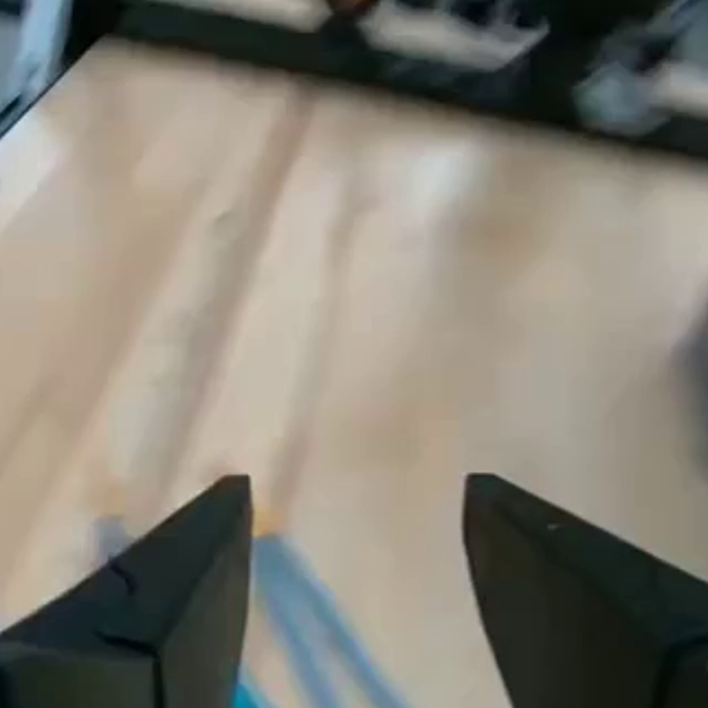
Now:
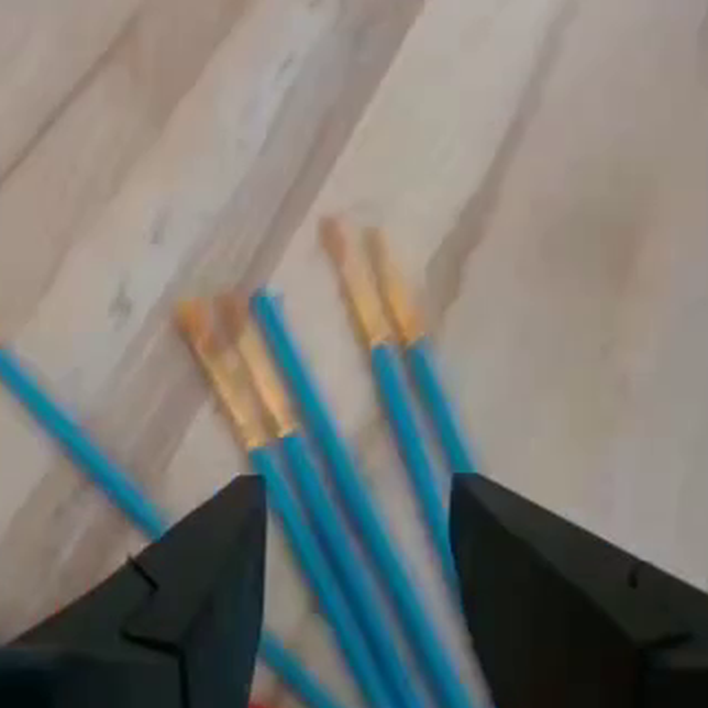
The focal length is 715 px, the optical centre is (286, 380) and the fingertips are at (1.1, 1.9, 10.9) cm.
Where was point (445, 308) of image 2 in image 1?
[289, 502]
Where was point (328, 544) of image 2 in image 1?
out of view
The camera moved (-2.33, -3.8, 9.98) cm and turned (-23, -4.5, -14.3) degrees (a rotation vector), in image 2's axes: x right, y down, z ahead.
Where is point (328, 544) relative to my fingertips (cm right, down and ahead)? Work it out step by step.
Match in image 1: out of view, so can't triangulate
Depth: about 16.9 cm
Right of the camera = (x - centre x) * depth / focal length = (328 - 286) * 16.9 / 715 = 1.0 cm
Down from the camera = (y - centre y) * depth / focal length = (544 - 380) * 16.9 / 715 = 3.9 cm
From the fingertips = (right, down, depth) - fingertips = (1.0, 3.9, 16.9) - (1.1, 1.9, 10.9) = (-0.1, 2.0, 6.0) cm
Between the fingers? no
